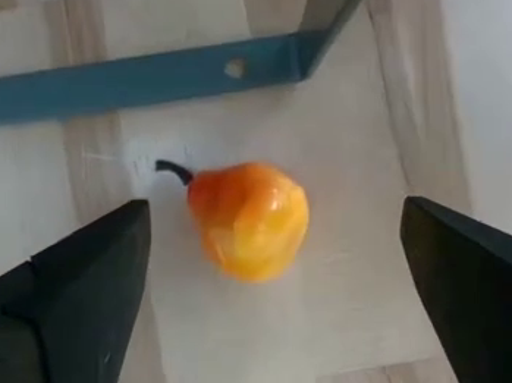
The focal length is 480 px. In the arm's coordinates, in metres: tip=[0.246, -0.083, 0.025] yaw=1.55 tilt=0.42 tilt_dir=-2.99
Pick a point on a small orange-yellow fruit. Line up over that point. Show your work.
Small orange-yellow fruit: at (251, 219)
Going straight down, the gripper lands at: (288, 220)
Error right in the image ~ -0.009 m
Error up in the image ~ 0.001 m
Image right, in the arm's axes = (cos(yaw), sin(yaw)) = (cos(1.55), sin(1.55)) = (0.021, 1.000)
Image up, in the arm's axes = (-sin(yaw), cos(yaw)) = (-1.000, 0.021)
Move = error right * image right + error up * image up = -0.009 * (0.021, 1.000) + 0.001 * (-1.000, 0.021) = (-0.001, -0.009) m
New position = tip + move = (0.246, -0.083) + (-0.001, -0.009) = (0.245, -0.092) m
Distance to move = sqrt((-0.001)**2 + (-0.009)**2) = 0.009 m
Lined up to begin with (within 0.02 m)? 0.009 < 0.02, so yes
